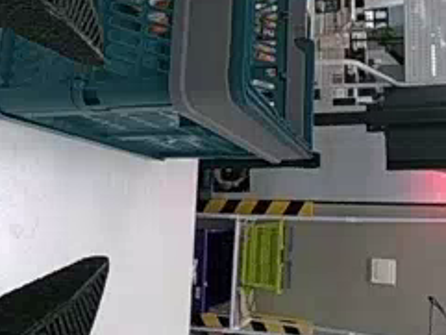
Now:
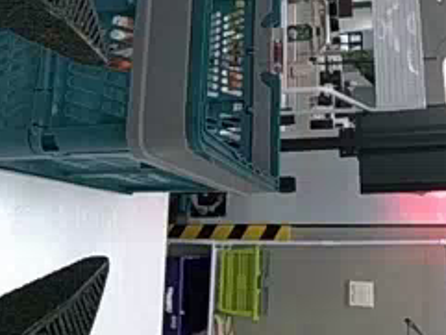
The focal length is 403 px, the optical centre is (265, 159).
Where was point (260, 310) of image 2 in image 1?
[283, 283]
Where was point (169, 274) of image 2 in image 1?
[196, 245]
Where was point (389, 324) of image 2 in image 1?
[411, 302]
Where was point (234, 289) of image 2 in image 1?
[257, 262]
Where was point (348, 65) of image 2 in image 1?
[373, 43]
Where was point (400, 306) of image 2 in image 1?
[423, 284]
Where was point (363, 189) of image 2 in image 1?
[390, 166]
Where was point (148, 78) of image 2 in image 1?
[191, 29]
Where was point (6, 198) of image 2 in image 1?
[46, 157]
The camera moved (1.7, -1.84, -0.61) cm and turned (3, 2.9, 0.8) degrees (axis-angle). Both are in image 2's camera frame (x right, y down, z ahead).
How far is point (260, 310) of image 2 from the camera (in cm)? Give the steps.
In image 1: (283, 283)
Lens distortion: small
With the camera's turn undone = (283, 283) rotated by (-3, -2.9, -0.8) degrees = (265, 306)
Shift in x = 265 − 260 = 5 px, too small to triangulate
Estimated depth ≈ 194.3 cm
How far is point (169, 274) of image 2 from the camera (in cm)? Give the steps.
In image 1: (196, 245)
Lens distortion: small
With the camera's turn undone = (196, 245) rotated by (-3, -2.9, -0.8) degrees = (175, 269)
Shift in x = 175 − 169 = 6 px, too small to triangulate
Estimated depth ≈ 176.9 cm
